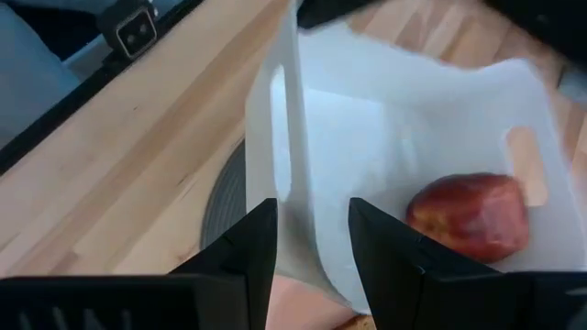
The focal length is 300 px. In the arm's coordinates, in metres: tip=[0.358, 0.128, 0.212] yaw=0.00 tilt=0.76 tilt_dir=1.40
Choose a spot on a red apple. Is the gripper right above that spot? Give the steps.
Red apple: pixel (468, 215)
Where the gripper would land: (270, 260)
Offset right in the image ≈ 0.120 m
Offset up in the image ≈ 0.020 m
Image right, in the arm's axes = (cos(yaw), sin(yaw)) = (cos(0.00), sin(0.00)) = (1.000, 0.000)
Image up, in the arm's axes = (-sin(yaw), cos(yaw)) = (0.000, 1.000)
Move = offset right * image right + offset up * image up = 0.120 * (1.000, 0.000) + 0.020 * (0.000, 1.000) = (0.120, 0.020) m
New position = tip + move = (0.358, 0.128) + (0.120, 0.020) = (0.478, 0.148) m
Distance to move = sqrt(0.120^2 + 0.020^2) = 0.122 m
Lined up (within 0.02 m)? 0.122 >= 0.02, so no
